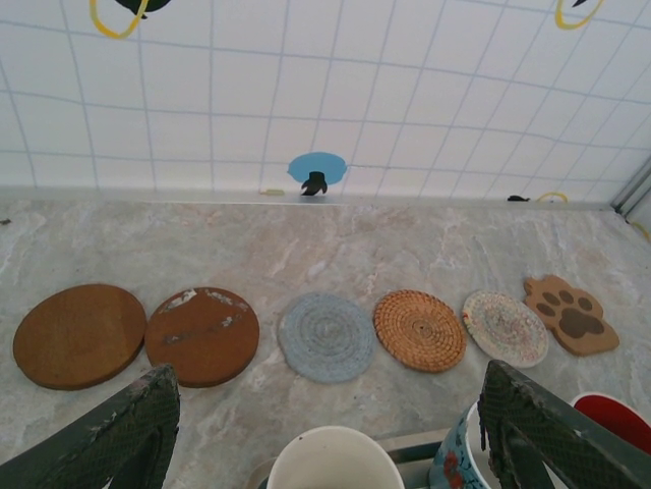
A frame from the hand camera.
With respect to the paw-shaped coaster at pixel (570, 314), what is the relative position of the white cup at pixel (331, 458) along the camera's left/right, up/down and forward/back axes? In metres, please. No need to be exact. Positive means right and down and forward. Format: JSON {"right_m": -0.31, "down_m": 0.06, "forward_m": -0.24}
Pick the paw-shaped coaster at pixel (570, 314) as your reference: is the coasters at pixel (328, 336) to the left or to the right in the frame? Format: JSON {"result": "left"}
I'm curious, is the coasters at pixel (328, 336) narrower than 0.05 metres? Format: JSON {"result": false}
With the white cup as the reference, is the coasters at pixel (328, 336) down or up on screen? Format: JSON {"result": "up"}
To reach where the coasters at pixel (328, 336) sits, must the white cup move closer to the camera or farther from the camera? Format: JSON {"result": "farther"}
